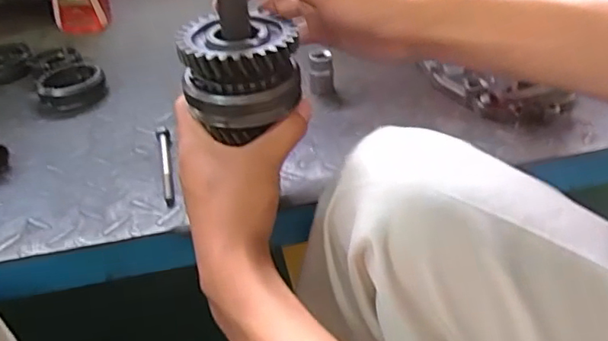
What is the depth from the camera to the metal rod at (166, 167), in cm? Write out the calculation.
Edges: (161, 126), (173, 206)
Actual span across the view ≈ 6.9 cm
Apparent span = √((173 − 161)² + (206 − 126)²) = 81 px
Focal length ≈ 550 px
Distance from the camera = focal length × actual span / apparent span = 550 × 6.9 / 81 = 46.9 cm
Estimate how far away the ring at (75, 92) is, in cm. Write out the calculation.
Edges: (35, 89), (107, 89)
Actual span across the view ≈ 7.6 cm
Apparent span = 107 − 35 = 72 px
Distance from the camera = focal length × actual span / apparent span = 550 × 7.6 / 72 = 58.1 cm
